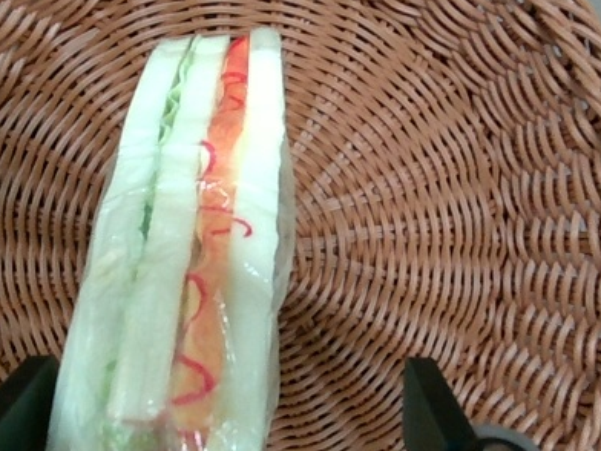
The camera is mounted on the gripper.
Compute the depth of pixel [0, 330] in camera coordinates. 9.6 inches
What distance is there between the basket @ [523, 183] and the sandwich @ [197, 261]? 5.7 inches
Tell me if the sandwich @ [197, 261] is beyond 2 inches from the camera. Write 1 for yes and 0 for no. 1
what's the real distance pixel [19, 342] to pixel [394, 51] 7.6 inches
